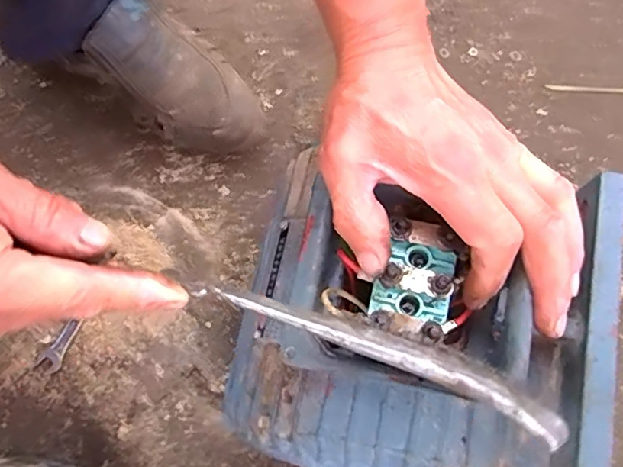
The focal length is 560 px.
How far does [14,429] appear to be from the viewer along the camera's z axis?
1.580 ft

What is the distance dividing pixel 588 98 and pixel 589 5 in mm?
108

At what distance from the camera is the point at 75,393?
19.32 inches

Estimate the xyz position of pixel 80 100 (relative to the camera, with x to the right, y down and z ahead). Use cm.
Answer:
(-23.7, -13.7, 57.0)

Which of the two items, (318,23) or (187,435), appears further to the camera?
(318,23)

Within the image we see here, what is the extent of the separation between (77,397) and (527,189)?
16.52 inches

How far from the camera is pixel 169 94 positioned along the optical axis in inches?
20.06

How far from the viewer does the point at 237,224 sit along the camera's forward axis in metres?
0.540

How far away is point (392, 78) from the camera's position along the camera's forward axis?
10.40 inches

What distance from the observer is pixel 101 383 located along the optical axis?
49.1cm

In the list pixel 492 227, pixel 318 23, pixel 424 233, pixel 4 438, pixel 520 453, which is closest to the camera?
pixel 492 227

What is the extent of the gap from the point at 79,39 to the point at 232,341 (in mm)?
300

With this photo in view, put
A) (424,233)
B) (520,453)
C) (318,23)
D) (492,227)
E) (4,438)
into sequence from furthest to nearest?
(318,23)
(4,438)
(520,453)
(424,233)
(492,227)

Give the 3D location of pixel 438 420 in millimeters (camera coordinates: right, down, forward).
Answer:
(69, 101, 300)

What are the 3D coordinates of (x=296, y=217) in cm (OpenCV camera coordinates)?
(-1.0, -1.1, 36.5)

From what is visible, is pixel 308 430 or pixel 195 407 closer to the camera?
pixel 308 430

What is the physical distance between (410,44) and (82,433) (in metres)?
0.426

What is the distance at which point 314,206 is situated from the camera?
30.8 cm

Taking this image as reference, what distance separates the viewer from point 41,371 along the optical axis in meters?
0.495

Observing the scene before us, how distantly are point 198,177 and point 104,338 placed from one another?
17.4cm

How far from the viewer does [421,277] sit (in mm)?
278

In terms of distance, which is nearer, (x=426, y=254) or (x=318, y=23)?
(x=426, y=254)

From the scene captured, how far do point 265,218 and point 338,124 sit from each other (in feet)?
0.937
